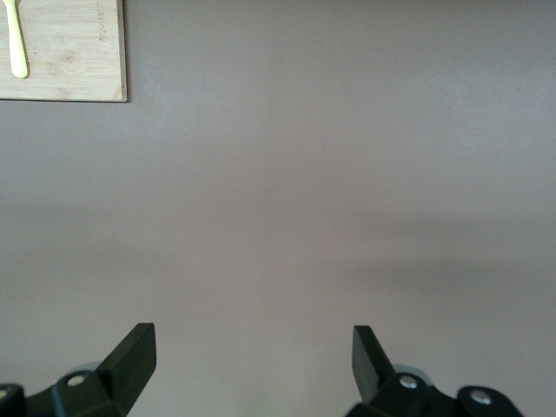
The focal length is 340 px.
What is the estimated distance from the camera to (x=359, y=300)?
59.0cm

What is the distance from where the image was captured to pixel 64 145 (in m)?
0.561

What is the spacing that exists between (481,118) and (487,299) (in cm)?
30.7

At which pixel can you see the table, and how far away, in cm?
(252,347), 62.0 cm

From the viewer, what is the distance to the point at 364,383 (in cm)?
13.1

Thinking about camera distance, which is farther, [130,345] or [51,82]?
[51,82]

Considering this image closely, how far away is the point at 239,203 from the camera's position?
0.566 meters

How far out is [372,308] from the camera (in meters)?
0.592

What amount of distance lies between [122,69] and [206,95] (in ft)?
0.447

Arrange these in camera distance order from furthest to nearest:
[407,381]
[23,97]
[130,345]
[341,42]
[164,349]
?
[164,349] > [23,97] > [341,42] > [130,345] > [407,381]

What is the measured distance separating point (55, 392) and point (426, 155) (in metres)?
0.547

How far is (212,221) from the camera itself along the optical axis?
0.574m

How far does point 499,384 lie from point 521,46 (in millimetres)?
575

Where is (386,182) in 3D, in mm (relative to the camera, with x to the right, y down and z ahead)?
(172, -44, 546)

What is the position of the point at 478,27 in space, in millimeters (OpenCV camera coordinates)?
(293, -270, 492)

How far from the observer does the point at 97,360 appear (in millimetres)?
643

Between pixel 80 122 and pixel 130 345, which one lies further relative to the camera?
pixel 80 122

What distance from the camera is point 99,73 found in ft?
1.719
